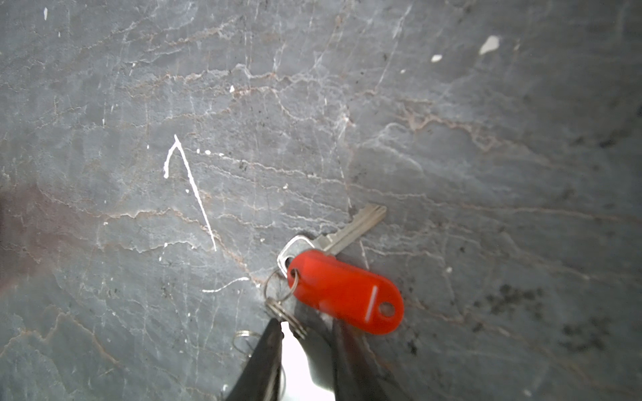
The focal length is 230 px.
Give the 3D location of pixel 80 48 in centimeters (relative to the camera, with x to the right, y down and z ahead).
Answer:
(-17.7, -11.2, 17.6)

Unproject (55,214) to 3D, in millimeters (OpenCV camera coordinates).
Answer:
(-209, 11, 188)

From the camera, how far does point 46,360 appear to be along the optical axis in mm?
191

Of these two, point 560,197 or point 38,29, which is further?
point 38,29

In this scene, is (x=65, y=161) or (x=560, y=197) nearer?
(x=560, y=197)

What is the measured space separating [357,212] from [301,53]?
0.243 ft

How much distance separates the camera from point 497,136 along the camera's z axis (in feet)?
0.256

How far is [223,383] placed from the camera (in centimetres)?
12.0

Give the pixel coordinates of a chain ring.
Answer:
(287, 317)

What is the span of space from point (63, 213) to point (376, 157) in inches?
9.63

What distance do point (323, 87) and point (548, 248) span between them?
0.323 feet

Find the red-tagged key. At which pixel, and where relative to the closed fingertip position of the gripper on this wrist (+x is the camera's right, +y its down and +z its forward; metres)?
(347,291), offset (0.017, -0.017, -0.006)

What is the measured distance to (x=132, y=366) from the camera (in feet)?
0.488

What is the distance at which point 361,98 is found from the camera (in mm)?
95

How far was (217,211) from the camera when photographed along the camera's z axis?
123 mm

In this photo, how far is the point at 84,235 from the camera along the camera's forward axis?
0.562 feet

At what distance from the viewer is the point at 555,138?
0.072 meters

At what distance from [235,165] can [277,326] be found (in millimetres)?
76

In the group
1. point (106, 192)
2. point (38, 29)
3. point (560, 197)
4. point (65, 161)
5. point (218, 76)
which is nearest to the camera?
point (560, 197)
